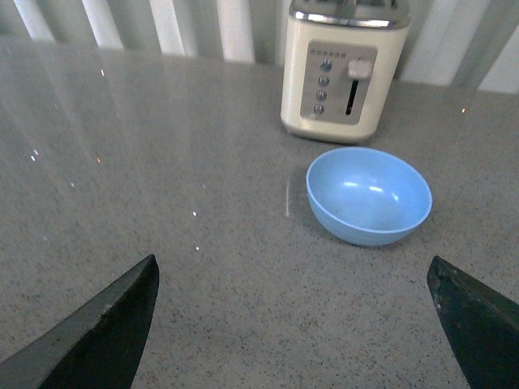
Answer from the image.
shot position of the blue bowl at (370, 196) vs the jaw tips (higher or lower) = higher
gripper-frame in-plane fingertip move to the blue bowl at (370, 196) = 13.0 cm to the right, then 13.0 cm down
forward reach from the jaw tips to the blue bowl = 27.5 cm
